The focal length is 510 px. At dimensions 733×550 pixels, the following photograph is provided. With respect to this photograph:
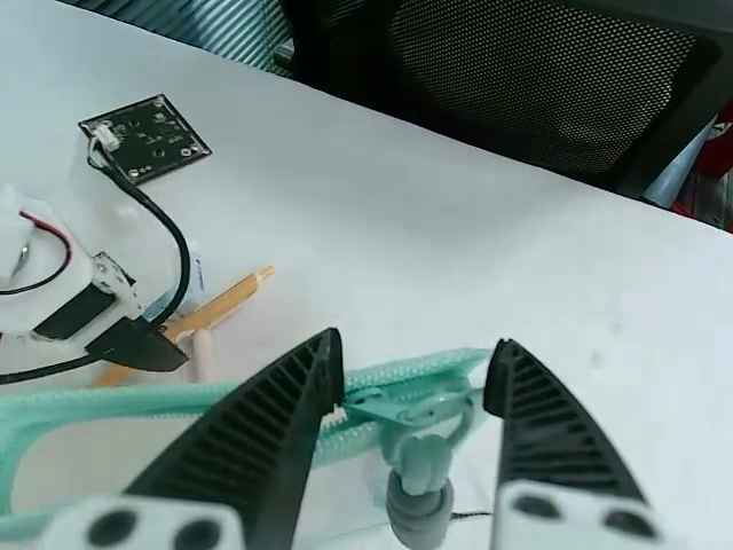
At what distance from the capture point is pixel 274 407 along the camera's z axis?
10.4cm

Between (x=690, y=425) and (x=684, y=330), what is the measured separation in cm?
5.8

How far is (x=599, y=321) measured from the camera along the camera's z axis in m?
0.32

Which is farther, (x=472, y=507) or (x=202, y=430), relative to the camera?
(x=472, y=507)

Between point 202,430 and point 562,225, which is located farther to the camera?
point 562,225

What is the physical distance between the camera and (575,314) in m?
0.33

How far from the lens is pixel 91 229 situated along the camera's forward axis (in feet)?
1.10

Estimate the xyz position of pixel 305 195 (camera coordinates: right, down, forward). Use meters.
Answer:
(-0.050, -0.055, 0.352)

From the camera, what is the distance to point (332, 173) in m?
0.36

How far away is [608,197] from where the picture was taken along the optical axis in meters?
0.36

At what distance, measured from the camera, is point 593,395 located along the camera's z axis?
306 millimetres

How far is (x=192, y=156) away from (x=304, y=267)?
0.12m

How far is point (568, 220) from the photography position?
351mm

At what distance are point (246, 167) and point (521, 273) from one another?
19.9 cm

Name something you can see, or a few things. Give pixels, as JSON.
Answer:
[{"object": "pouch", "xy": [115, 402]}]

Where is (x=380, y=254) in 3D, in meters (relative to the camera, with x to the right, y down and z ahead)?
(0.002, -0.013, 0.336)

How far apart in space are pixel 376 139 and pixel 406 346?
15.4 centimetres
